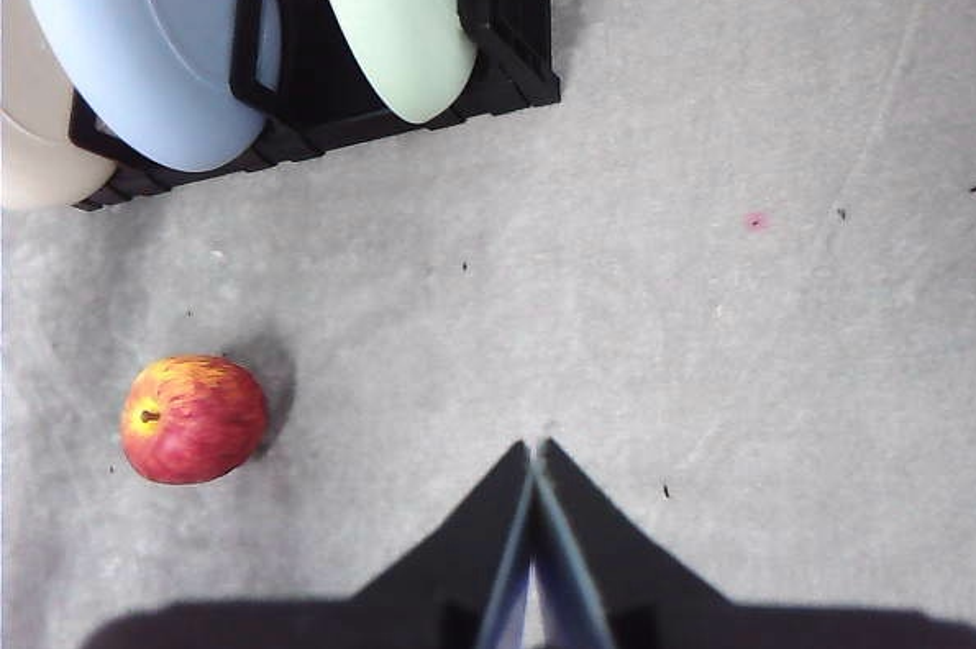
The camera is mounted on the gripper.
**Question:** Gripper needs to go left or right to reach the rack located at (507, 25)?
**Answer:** Left.

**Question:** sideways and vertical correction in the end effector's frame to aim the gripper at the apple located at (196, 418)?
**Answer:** Left by 18.6 centimeters and down by 12.7 centimeters.

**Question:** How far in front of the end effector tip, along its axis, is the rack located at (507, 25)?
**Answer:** About 26.4 centimeters.

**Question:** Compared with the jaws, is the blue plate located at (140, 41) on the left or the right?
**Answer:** Left.

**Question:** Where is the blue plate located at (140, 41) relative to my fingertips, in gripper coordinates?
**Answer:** Left by 18.5 centimeters, up by 6.6 centimeters and forward by 25.6 centimeters.

